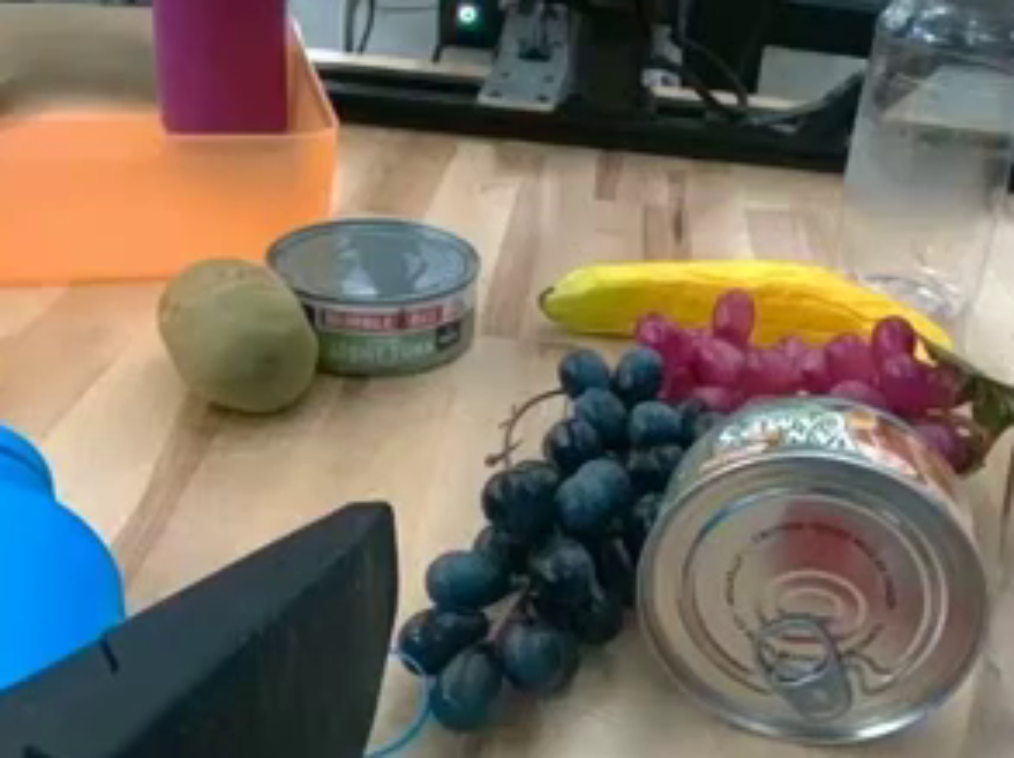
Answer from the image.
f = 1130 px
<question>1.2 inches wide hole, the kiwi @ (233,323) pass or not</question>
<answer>no</answer>
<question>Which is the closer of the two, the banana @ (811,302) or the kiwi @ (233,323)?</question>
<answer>the kiwi</answer>
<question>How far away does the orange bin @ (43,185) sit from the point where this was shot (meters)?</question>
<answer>0.459 meters</answer>
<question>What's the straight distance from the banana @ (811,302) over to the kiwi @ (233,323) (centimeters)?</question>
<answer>22.6 centimeters</answer>
